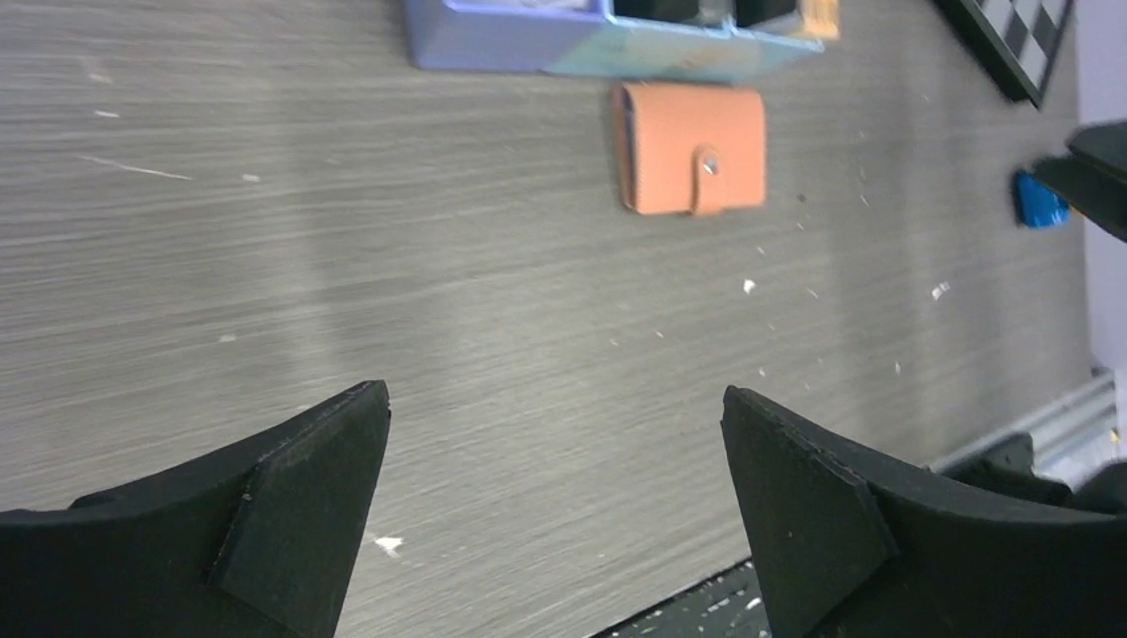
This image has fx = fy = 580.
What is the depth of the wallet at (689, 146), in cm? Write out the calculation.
True size ~ 7.7 cm
Endpoints: (689, 85), (689, 213)
Size in the image = 213 - 85 = 128 px
Depth = focal length * true size / size in the image = 580 * 7.7 / 128 = 34.9 cm
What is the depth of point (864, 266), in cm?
46.0
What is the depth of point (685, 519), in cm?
38.2
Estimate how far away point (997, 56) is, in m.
0.509
